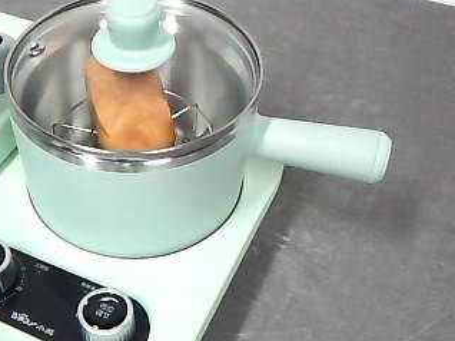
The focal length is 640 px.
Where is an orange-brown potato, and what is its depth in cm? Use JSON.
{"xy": [130, 109], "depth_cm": 38.8}
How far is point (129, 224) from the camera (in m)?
0.389
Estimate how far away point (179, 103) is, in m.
0.458
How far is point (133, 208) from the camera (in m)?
0.377
